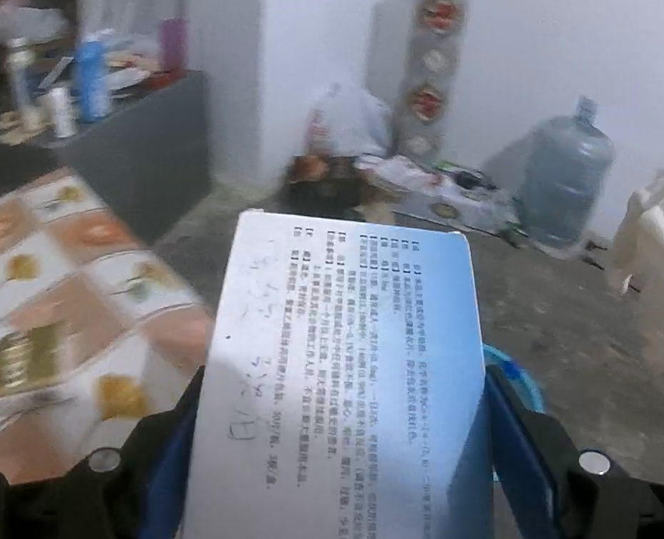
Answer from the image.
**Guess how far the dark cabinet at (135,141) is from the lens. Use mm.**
908 millimetres.

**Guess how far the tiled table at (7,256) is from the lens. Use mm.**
343 millimetres.

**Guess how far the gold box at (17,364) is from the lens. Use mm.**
228 millimetres.

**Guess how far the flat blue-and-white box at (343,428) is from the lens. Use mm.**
90 millimetres.

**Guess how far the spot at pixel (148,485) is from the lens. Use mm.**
67 millimetres.

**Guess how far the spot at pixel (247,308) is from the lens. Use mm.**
106 millimetres.

